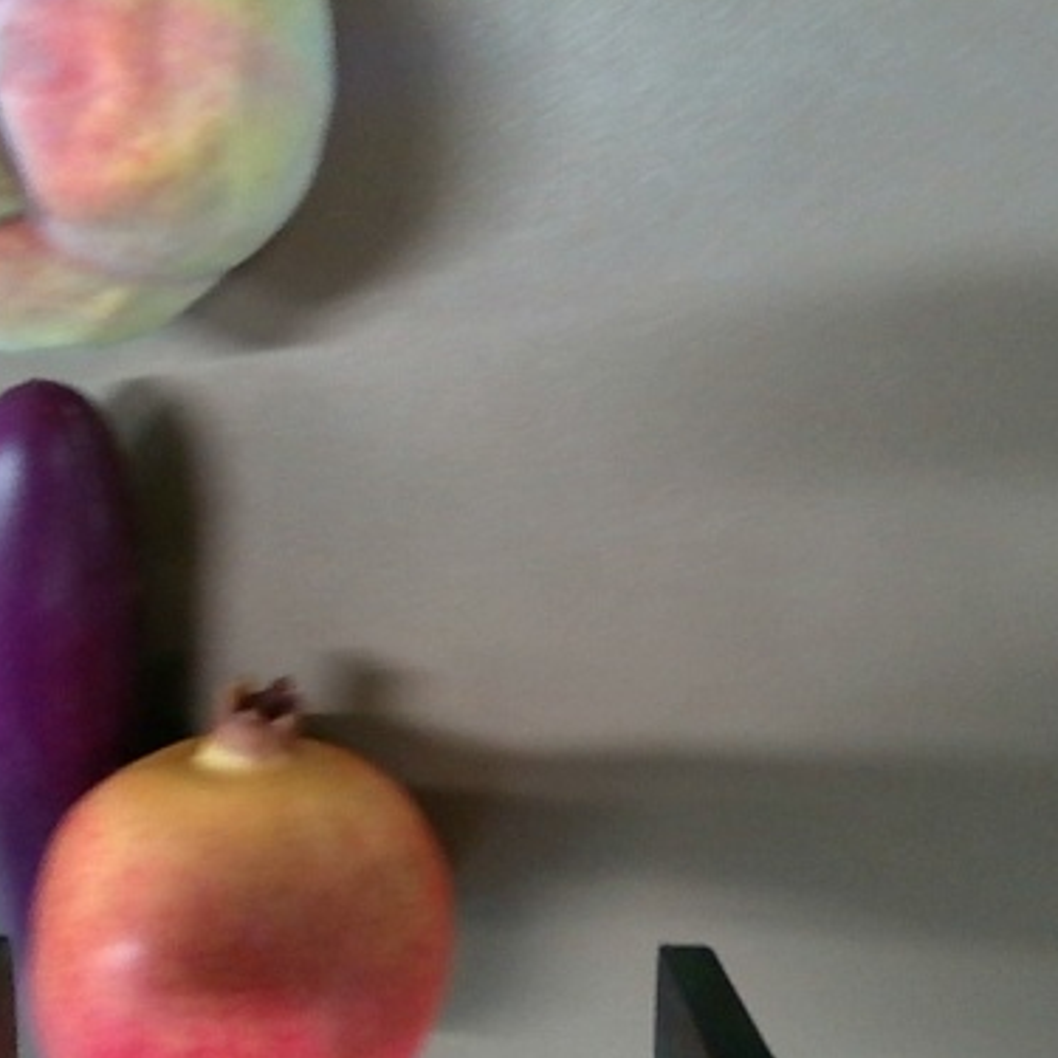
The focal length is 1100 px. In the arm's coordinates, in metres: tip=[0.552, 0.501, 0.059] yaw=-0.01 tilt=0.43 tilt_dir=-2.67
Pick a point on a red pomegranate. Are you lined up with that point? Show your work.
Red pomegranate: pixel (241, 952)
Where the gripper would land: (394, 896)
Offset right in the picture ≈ -0.017 m
Offset up in the picture ≈ -0.001 m
Picture right, in the arm's axes = (cos(yaw), sin(yaw)) = (cos(-0.01), sin(-0.01)) = (1.000, -0.010)
Picture up, in the arm's axes = (-sin(yaw), cos(yaw)) = (0.010, 1.000)
Move = offset right * picture right + offset up * picture up = -0.017 * (1.000, -0.010) + (-0.001) * (0.010, 1.000) = (-0.017, -0.001) m
Target = tip + move = (0.552, 0.501) + (-0.017, -0.001) = (0.535, 0.500) m
Length of the move = sqrt((-0.017)^2 + (-0.001)^2) = 0.017 m
Lined up (within 0.02 m)? 0.017 < 0.02, so yes
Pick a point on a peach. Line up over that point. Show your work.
Peach: pixel (40, 105)
Where the gripper would land: (394, 896)
Offset right in the picture ≈ -0.033 m
Offset up in the picture ≈ 0.121 m
Picture right, in the arm's axes = (cos(yaw), sin(yaw)) = (cos(-0.01), sin(-0.01)) = (1.000, -0.010)
Picture up, in the arm's axes = (-sin(yaw), cos(yaw)) = (0.010, 1.000)
Move = offset right * picture right + offset up * picture up = -0.033 * (1.000, -0.010) + 0.121 * (0.010, 1.000) = (-0.032, 0.121) m
Target = tip + move = (0.552, 0.501) + (-0.032, 0.121) = (0.520, 0.622) m
Length of the move = sqrt((-0.032)^2 + 0.121^2) = 0.125 m
Lined up to begin with (within 0.02 m)? 0.125 >= 0.02, so no
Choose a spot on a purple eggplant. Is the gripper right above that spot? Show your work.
Purple eggplant: pixel (35, 630)
Where the gripper would land: (394, 896)
Offset right in the picture ≈ -0.071 m
Offset up in the picture ≈ 0.036 m
Picture right, in the arm's axes = (cos(yaw), sin(yaw)) = (cos(-0.01), sin(-0.01)) = (1.000, -0.010)
Picture up, in the arm's axes = (-sin(yaw), cos(yaw)) = (0.010, 1.000)
Move = offset right * picture right + offset up * picture up = -0.071 * (1.000, -0.010) + 0.036 * (0.010, 1.000) = (-0.071, 0.037) m
Target = tip + move = (0.552, 0.501) + (-0.071, 0.037) = (0.481, 0.538) m
Length of the move = sqrt((-0.071)^2 + 0.037^2) = 0.080 m
Lined up (within 0.02 m)? 0.080 >= 0.02, so no
